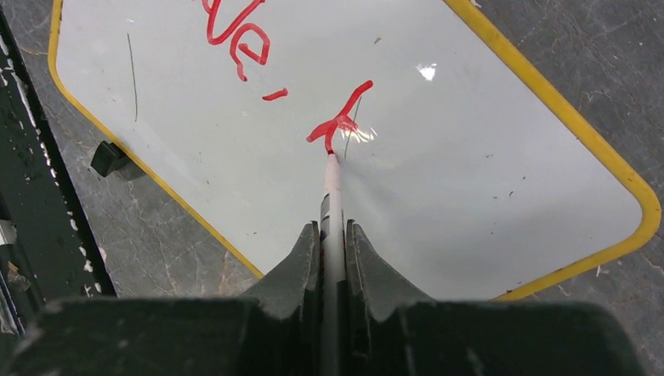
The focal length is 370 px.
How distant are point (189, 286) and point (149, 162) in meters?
0.10

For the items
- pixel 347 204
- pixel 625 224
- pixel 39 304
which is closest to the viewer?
pixel 625 224

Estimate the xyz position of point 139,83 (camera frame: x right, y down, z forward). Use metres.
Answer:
(-0.116, -0.063, 0.222)

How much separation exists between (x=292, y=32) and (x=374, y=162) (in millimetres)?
71

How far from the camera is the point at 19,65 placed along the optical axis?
0.908 ft

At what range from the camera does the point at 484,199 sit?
16.5cm

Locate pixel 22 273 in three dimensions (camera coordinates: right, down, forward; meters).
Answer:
(-0.228, 0.063, 0.273)

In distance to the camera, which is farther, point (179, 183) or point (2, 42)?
point (2, 42)

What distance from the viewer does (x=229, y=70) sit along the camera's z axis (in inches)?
7.51

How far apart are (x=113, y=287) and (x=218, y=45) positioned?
20.5 centimetres

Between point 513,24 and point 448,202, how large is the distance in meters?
0.22

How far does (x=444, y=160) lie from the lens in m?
0.16

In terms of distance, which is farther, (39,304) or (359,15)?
(39,304)

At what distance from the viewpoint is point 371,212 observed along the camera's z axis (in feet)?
0.64

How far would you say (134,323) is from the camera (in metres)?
0.03

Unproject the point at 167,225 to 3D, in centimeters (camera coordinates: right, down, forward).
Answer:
(-12.6, 2.9, 28.2)

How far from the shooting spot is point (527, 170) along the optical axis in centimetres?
15.1

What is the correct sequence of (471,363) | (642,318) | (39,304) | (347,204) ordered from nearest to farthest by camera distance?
(471,363) < (347,204) < (39,304) < (642,318)

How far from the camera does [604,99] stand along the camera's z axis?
0.31 metres

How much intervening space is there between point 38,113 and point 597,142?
13.83 inches

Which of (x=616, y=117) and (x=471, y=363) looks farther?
(x=616, y=117)

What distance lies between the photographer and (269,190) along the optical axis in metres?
0.22

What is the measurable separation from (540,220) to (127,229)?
27.5 cm
